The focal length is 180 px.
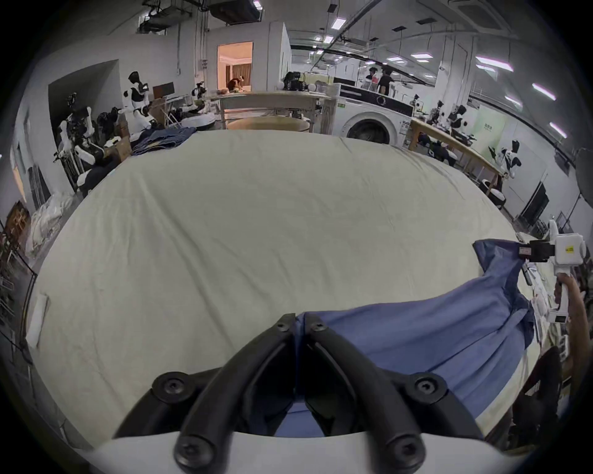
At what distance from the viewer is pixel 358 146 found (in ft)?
2.173

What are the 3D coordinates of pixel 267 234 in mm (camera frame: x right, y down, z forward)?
(-46, -5, 271)

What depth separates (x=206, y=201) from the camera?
1.019ft

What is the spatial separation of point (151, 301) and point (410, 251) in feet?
1.367

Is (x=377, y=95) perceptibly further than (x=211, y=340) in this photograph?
Yes

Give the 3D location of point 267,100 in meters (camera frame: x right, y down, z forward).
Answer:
(-0.204, -0.952, 0.973)

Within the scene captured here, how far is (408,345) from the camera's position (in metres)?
0.140

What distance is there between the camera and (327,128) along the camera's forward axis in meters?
1.118

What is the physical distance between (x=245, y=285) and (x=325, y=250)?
0.127 m

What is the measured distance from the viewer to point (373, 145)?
716 millimetres

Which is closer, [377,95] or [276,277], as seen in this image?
[276,277]

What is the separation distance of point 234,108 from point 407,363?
5.181 feet

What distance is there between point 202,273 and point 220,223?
0.315ft

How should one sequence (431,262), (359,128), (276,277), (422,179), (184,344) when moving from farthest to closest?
1. (359,128)
2. (422,179)
3. (431,262)
4. (276,277)
5. (184,344)

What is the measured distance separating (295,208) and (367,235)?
0.139m

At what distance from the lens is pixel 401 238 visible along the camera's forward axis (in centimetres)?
29.8

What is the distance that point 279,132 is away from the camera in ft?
2.294

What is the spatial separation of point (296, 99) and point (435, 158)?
3.804m

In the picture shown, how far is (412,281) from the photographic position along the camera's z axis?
234mm

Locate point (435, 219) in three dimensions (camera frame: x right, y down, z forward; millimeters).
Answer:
(352, -46, 356)

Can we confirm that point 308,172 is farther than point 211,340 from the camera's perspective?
Yes

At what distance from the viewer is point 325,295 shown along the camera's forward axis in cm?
21.4

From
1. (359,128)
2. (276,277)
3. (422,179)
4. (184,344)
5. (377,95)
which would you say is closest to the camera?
(184,344)
